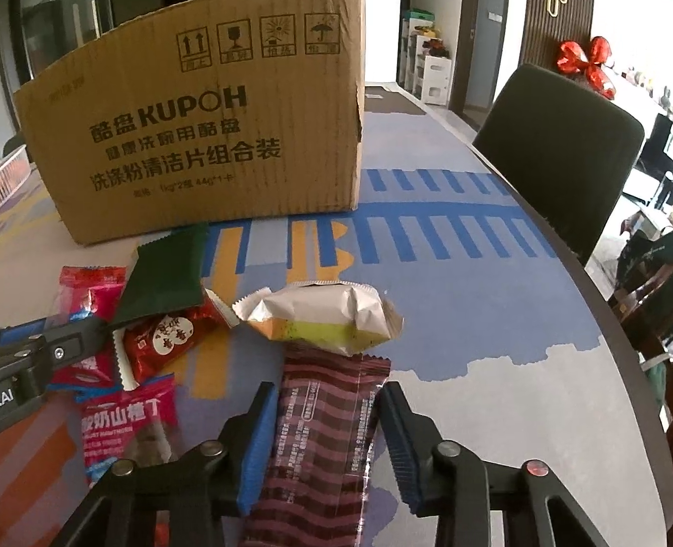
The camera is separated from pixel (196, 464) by 6.3 centimetres.
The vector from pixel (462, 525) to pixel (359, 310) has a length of 8.2 centimetres.
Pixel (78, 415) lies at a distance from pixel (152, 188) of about 14.4 centimetres.
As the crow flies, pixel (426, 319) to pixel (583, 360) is 10.1 centimetres.
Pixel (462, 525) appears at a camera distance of 4.4 centimetres.
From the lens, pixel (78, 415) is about 10.5 centimetres away.
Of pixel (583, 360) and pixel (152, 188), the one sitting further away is pixel (152, 188).
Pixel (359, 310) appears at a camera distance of 11.4 centimetres.
